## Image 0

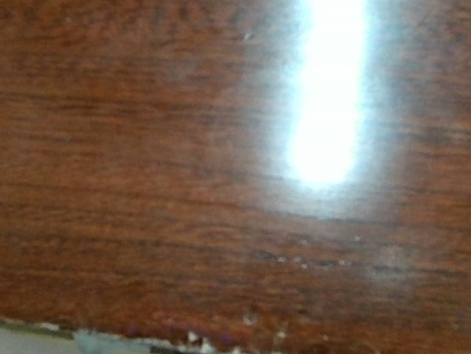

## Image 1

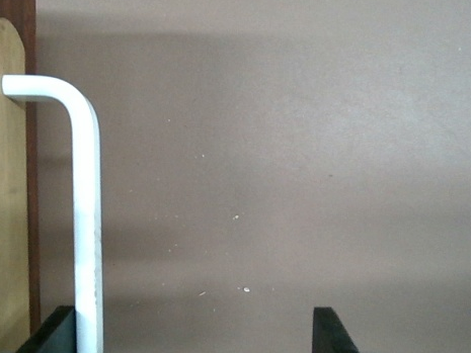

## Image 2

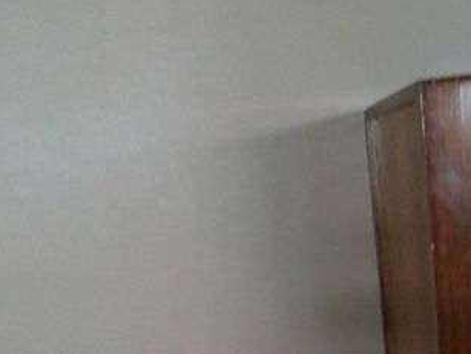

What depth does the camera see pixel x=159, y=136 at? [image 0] 0.111 m
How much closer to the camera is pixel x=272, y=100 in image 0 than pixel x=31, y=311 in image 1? 0.035 m
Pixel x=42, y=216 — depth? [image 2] 0.631 m
